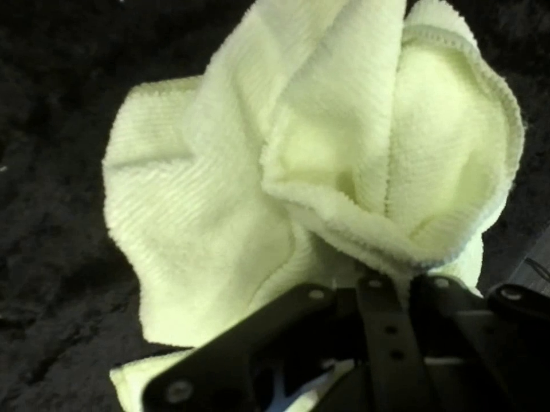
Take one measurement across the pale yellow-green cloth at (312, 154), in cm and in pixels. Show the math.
True span ≈ 14.3 cm
Edge pixels: (105, 200), (518, 109)
Apparent span = √((518 − 105)² + (200 − 109)²) = 423 px
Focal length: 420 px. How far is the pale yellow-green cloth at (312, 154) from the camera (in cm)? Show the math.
Depth = focal length × true span / apparent span = 420 × 14.3 / 423 = 14.2 cm
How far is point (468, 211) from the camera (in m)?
0.14
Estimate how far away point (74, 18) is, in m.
0.15
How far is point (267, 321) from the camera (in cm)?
10.7
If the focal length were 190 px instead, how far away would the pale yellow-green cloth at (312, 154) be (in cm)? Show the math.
Depth = focal length × true span / apparent span = 190 × 14.3 / 423 = 6.4 cm
